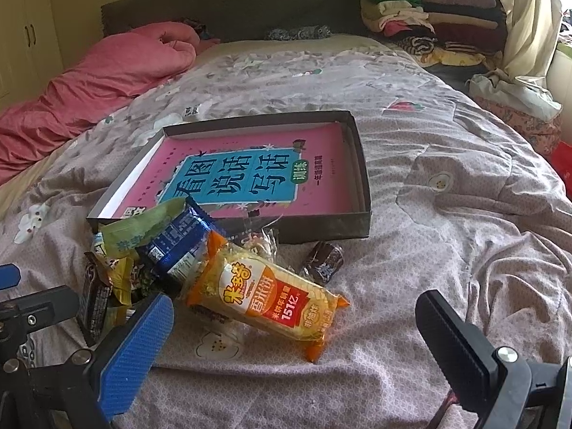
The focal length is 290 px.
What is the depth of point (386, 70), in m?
0.791
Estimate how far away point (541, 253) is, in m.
0.216
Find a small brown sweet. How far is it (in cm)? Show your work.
Position in the image: (324, 261)
Endpoints: (311, 251), (336, 271)
Size in the image = sqrt((336 - 311)^2 + (271 - 251)^2) = 32 px
Actual size ≈ 2.6 cm
Distance = focal length * actual size / size in the image = 290 * 2.6 / 32 = 23.6 cm
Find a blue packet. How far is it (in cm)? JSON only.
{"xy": [181, 240], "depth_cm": 22.2}
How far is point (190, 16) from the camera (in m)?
1.756
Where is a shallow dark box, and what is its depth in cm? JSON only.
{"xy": [362, 180], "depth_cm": 28.7}
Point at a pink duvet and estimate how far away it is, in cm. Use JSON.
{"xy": [76, 99], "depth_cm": 61.4}
